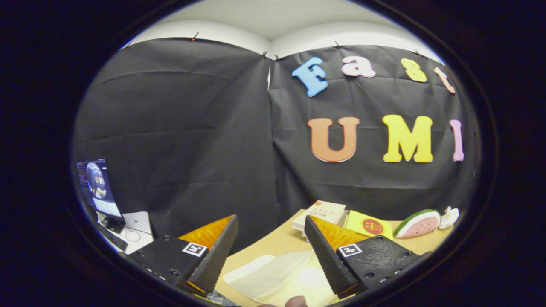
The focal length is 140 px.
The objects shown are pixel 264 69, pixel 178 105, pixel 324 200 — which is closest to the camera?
pixel 178 105

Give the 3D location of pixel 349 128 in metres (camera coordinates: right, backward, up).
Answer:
(0.447, -0.750, 0.192)

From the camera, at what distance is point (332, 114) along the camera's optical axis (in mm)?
817

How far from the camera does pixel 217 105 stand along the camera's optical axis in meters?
0.753

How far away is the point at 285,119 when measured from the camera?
3.330 feet

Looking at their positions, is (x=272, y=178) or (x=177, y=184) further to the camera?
(x=272, y=178)

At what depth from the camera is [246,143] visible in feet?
2.998

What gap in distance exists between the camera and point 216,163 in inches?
31.08

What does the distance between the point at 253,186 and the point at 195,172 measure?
1.398ft

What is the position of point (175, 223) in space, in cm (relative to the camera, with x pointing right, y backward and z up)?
(-66.4, -59.3, -51.1)

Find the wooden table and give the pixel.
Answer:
(273, 244)

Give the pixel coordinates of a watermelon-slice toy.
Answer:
[417, 223]

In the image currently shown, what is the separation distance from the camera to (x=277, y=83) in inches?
39.93

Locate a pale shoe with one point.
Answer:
(281, 277)

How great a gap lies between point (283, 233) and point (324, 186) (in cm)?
45.7

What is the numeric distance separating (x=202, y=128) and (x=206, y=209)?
57.4cm

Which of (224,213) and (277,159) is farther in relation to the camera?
(277,159)

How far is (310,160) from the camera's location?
3.026 ft

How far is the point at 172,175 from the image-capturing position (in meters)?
0.614

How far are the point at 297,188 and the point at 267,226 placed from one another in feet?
1.567

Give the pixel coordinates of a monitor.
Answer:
[99, 187]
